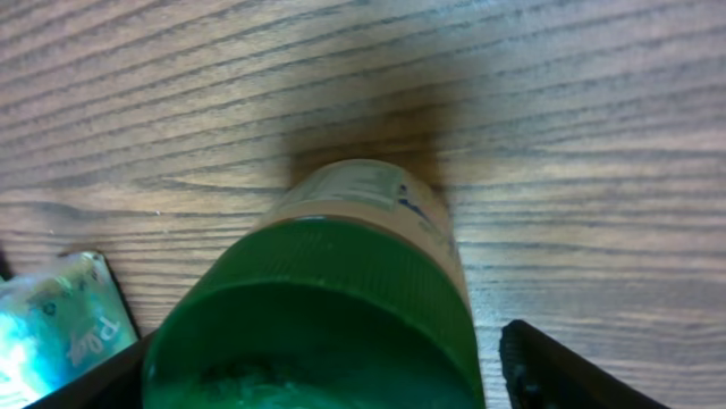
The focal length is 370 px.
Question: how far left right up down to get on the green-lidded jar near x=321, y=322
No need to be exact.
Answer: I'd say 0.01 metres left and 0.03 metres up.

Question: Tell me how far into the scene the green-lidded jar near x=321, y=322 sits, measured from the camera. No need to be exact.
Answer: The depth is 0.06 metres.

